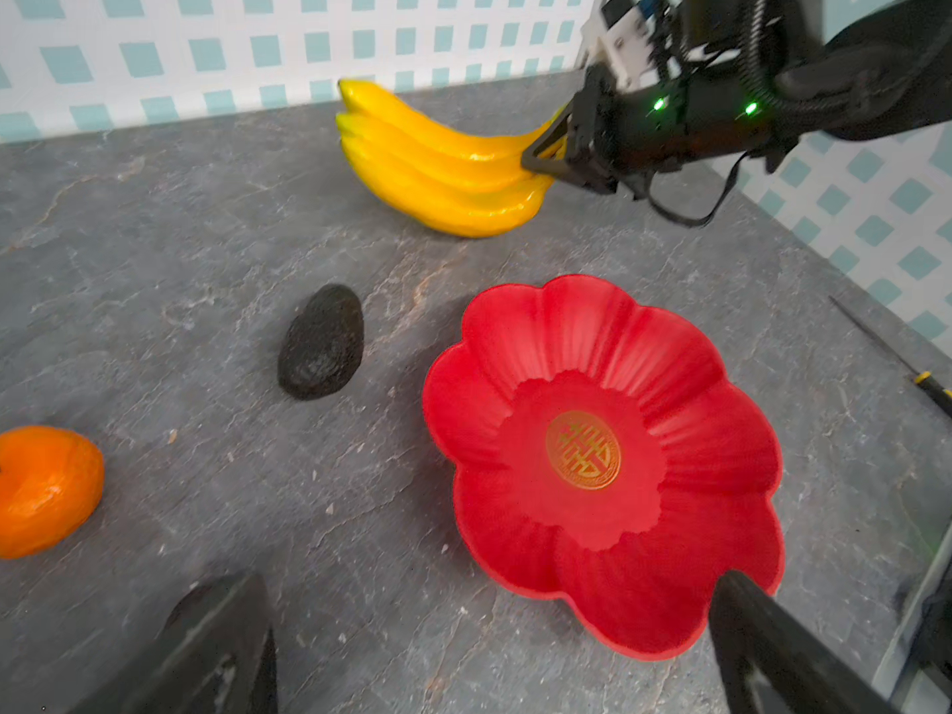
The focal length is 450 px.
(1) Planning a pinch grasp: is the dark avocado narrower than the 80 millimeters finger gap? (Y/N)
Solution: Y
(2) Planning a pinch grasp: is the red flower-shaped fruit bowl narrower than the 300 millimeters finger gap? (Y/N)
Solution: Y
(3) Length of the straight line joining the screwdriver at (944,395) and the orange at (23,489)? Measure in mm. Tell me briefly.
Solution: Roughly 737 millimeters in a straight line.
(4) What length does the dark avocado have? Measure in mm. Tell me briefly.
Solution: Roughly 85 millimeters at its longest.
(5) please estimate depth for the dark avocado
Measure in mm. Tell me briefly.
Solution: 294 millimeters from the camera.
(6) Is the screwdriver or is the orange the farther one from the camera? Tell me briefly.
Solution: Looks like the screwdriver.
